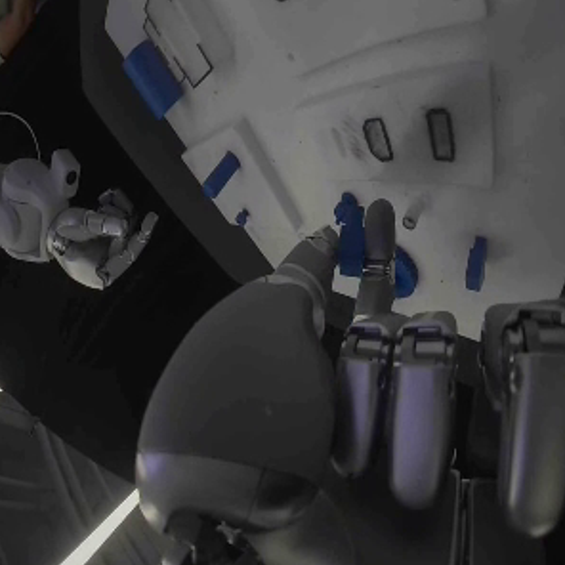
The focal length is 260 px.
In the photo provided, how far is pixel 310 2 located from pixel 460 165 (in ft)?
0.319

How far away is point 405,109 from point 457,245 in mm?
87

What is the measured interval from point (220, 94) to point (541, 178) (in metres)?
0.231

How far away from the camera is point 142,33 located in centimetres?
19.3

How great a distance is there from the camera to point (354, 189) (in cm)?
18.3

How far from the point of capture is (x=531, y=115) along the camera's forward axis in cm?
6.8

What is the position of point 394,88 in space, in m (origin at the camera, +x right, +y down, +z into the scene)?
(0.050, -0.074, 0.102)

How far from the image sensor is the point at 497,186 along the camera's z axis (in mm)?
102

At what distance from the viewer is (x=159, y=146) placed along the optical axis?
1.268 ft

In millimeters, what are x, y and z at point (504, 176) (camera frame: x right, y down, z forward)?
(109, -44, 95)

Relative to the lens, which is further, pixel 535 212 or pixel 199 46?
pixel 199 46

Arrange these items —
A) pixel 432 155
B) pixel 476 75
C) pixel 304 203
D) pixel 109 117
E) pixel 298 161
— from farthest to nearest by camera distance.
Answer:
pixel 109 117 → pixel 304 203 → pixel 298 161 → pixel 432 155 → pixel 476 75

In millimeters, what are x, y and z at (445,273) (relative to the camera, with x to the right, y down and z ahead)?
(125, -6, 174)

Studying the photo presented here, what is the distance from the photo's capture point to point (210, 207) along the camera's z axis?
427 mm

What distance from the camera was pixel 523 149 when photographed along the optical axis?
8.0 centimetres

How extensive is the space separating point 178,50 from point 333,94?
0.416 feet

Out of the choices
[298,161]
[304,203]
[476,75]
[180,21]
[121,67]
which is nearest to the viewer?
[476,75]

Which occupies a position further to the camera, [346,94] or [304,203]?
[304,203]

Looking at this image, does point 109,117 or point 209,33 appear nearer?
point 209,33

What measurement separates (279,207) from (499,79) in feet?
0.643

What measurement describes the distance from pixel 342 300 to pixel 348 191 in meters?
0.189

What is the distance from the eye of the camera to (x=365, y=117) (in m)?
0.124

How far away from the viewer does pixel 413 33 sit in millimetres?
79
